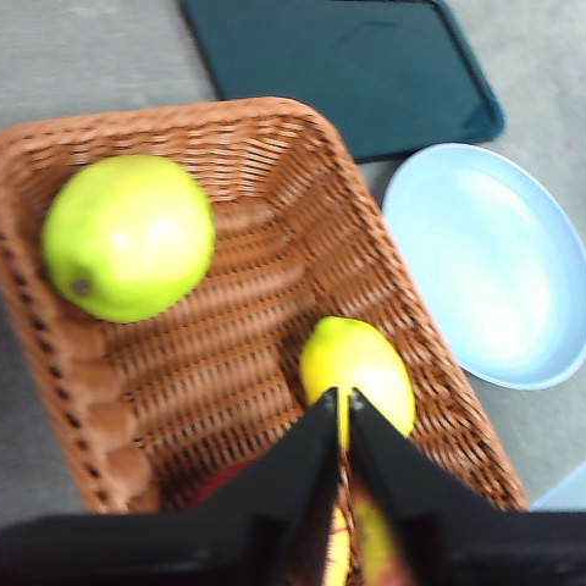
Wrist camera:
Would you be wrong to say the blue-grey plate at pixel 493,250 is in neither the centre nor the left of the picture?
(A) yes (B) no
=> (B) no
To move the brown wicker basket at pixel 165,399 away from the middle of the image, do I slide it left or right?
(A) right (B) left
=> (B) left
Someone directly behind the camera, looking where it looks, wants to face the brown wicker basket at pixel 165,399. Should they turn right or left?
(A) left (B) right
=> (A) left
